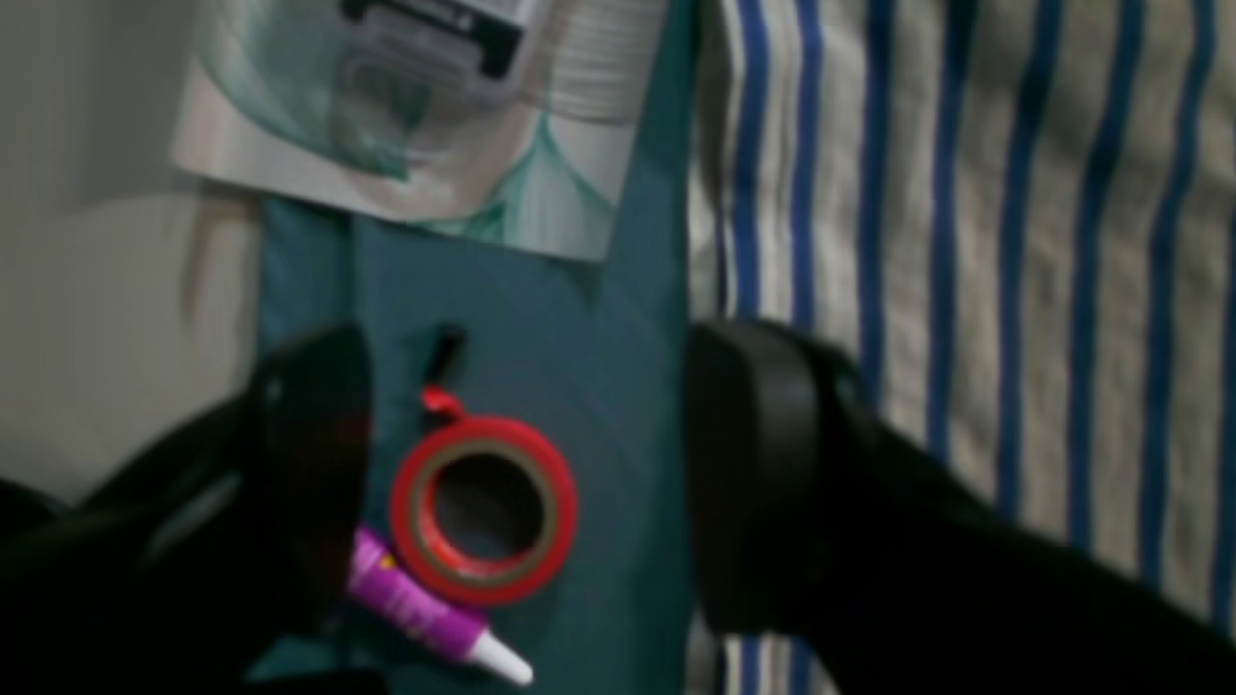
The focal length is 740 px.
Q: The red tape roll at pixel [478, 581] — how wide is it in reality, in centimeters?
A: Just about 4.8 centimeters.
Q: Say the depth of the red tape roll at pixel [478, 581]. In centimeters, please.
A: I'd say 19.1 centimeters.
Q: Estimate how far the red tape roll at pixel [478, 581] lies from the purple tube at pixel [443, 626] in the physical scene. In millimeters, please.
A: About 16 millimeters apart.
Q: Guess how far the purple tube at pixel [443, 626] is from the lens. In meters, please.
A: Somewhere near 0.193 meters.
